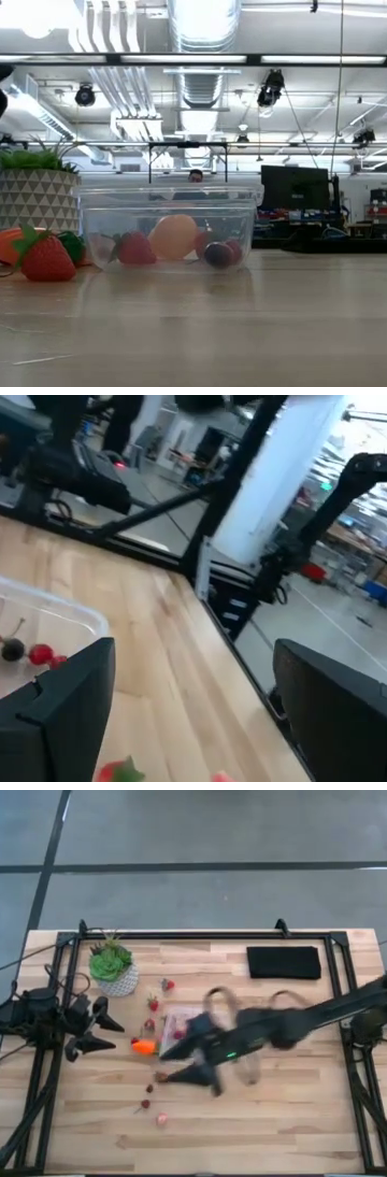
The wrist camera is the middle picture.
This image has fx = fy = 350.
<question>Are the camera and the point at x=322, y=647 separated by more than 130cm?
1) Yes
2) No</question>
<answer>1)</answer>
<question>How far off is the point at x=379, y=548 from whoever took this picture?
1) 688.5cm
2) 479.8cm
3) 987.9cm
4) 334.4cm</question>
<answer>2)</answer>
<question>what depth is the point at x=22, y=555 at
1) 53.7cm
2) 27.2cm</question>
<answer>1)</answer>
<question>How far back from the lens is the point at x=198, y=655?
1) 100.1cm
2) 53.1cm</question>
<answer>2)</answer>
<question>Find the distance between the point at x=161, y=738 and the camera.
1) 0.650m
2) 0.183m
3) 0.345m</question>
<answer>3)</answer>
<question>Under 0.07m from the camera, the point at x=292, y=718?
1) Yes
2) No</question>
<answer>2)</answer>
